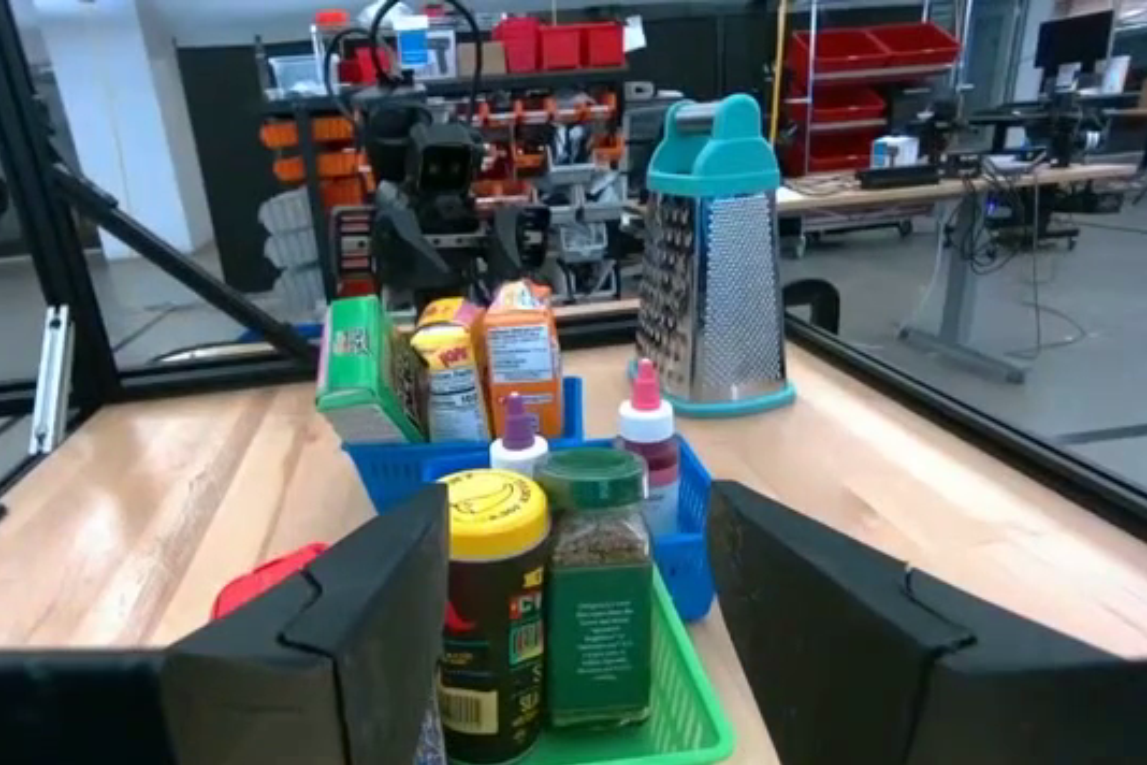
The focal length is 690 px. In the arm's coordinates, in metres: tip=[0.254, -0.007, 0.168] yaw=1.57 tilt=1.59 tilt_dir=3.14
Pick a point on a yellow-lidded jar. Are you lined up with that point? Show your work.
Yellow-lidded jar: pixel (497, 501)
Spot straight below the gripper: below the picture
Error right in the picture ≈ -0.021 m
Error up in the picture ≈ 0.124 m
Picture right, in the arm's axes = (cos(yaw), sin(yaw)) = (cos(1.57), sin(1.57)) = (0.001, 1.000)
Picture up, in the arm's axes = (-sin(yaw), cos(yaw)) = (-1.000, 0.001)
Move = error right × picture right + error up × picture up = -0.021 × (0.001, 1.000) + 0.124 × (-1.000, 0.001) = (-0.124, -0.021) m
Goal = tip + move = (0.254, -0.007) + (-0.124, -0.021) = (0.130, -0.028) m
Distance to move = √((-0.124)² + (-0.021)²) = 0.126 m
Lined up (within 0.02 m)? 0.126 ≥ 0.02, so no
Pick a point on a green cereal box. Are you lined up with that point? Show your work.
Green cereal box: pixel (368, 398)
Spot straight below the gripper: below the picture
Error right in the picture ≈ -0.096 m
Error up in the picture ≈ 0.269 m
Picture right, in the arm's axes = (cos(yaw), sin(yaw)) = (cos(1.57), sin(1.57)) = (0.001, 1.000)
Picture up, in the arm's axes = (-sin(yaw), cos(yaw)) = (-1.000, 0.001)
Move = error right × picture right + error up × picture up = -0.096 × (0.001, 1.000) + 0.269 × (-1.000, 0.001) = (-0.269, -0.096) m
Goal = tip + move = (0.254, -0.007) + (-0.269, -0.096) = (-0.015, -0.103) m
Distance to move = √((-0.269)² + (-0.096)²) = 0.286 m
Lined up (within 0.02 m)? 0.286 ≥ 0.02, so no
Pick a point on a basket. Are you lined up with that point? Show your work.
Basket: pixel (387, 463)
Spot straight below the gripper: below the picture
Error right in the picture ≈ -0.096 m
Error up in the picture ≈ 0.287 m
Picture right, in the arm's axes = (cos(yaw), sin(yaw)) = (cos(1.57), sin(1.57)) = (0.001, 1.000)
Picture up, in the arm's axes = (-sin(yaw), cos(yaw)) = (-1.000, 0.001)
Move = error right × picture right + error up × picture up = -0.096 × (0.001, 1.000) + 0.287 × (-1.000, 0.001) = (-0.287, -0.096) m
Goal = tip + move = (0.254, -0.007) + (-0.287, -0.096) = (-0.033, -0.103) m
Distance to move = √((-0.287)² + (-0.096)²) = 0.303 m
Lined up (within 0.02 m)? 0.303 ≥ 0.02, so no
